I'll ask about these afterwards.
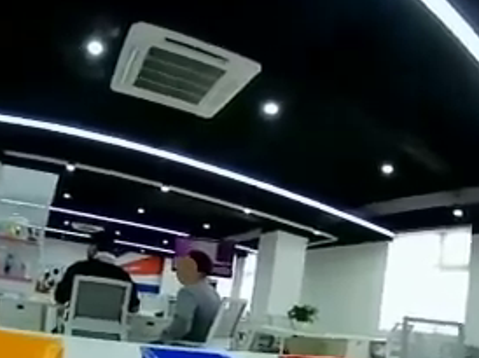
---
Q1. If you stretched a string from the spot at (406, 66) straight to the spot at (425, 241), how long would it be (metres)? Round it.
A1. 3.5 meters

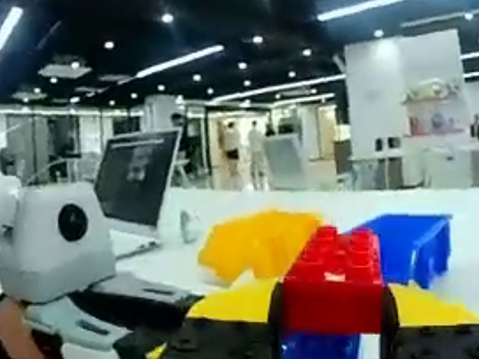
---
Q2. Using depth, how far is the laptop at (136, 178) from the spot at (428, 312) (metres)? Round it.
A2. 0.8 meters

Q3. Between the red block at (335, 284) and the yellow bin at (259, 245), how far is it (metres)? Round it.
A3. 0.4 meters

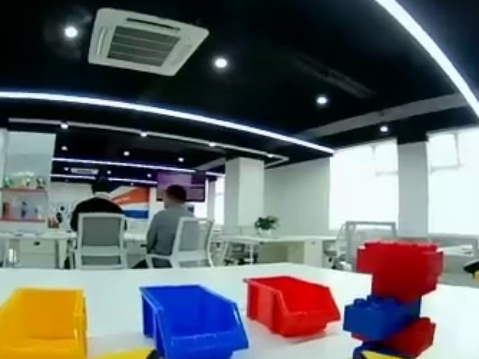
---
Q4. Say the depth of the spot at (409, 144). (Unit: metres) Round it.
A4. 4.6 meters

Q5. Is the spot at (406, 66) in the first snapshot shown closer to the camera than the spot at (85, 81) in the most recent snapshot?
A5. Yes

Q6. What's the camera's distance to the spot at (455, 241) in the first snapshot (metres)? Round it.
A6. 4.7 meters

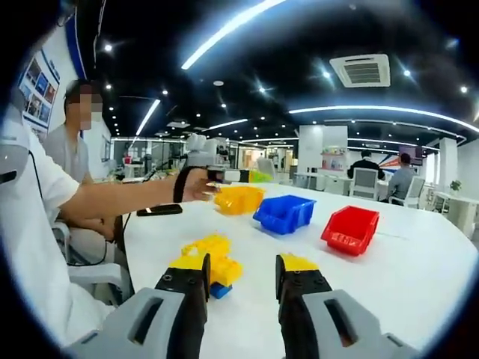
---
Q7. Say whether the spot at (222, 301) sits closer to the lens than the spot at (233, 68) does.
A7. Yes

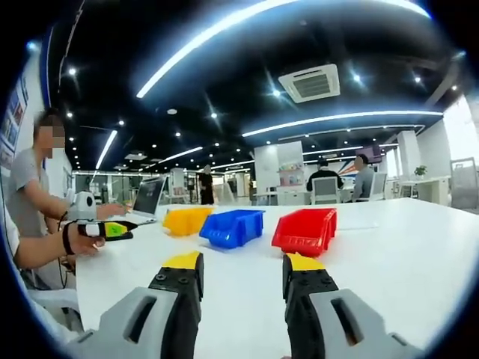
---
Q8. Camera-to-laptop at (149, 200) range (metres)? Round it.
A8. 0.8 meters

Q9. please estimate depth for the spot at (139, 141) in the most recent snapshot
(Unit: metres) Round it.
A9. 4.0 meters

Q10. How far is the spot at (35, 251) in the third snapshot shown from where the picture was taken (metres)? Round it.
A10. 2.6 meters

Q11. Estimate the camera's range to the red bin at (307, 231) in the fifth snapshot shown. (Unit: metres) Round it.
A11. 0.4 meters

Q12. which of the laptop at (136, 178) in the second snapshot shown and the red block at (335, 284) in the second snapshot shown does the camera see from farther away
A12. The laptop

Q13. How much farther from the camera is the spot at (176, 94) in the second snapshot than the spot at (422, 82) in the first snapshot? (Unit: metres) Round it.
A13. 2.7 meters

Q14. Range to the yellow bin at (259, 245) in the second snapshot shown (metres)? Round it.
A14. 0.5 meters

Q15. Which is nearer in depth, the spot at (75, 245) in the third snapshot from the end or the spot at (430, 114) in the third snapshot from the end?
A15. The spot at (75, 245) in the third snapshot from the end

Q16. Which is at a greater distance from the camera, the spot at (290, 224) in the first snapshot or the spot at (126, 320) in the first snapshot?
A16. The spot at (290, 224) in the first snapshot

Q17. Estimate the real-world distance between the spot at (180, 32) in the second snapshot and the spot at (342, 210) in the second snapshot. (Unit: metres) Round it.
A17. 4.4 meters

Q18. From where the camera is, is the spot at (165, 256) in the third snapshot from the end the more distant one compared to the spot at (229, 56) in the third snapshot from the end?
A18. No

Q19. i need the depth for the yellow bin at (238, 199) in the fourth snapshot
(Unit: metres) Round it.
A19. 0.5 meters

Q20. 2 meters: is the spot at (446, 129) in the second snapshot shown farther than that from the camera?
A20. Yes

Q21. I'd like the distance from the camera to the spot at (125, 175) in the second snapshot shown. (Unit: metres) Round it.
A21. 0.9 meters

